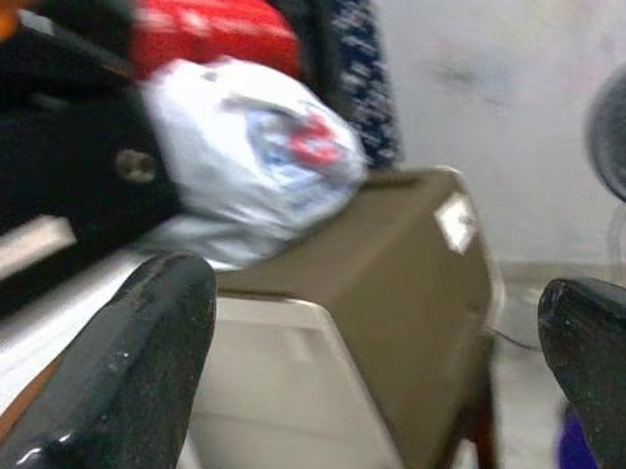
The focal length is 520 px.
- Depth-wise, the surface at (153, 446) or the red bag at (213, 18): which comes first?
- the surface at (153, 446)
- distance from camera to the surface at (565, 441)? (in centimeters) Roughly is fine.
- approximately 73 cm
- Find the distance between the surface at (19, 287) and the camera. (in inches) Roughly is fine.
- approximately 14 in
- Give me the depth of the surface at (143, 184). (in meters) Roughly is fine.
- approximately 0.46 m
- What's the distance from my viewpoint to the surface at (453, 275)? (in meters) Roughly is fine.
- approximately 0.58 m
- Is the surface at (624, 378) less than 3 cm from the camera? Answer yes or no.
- no
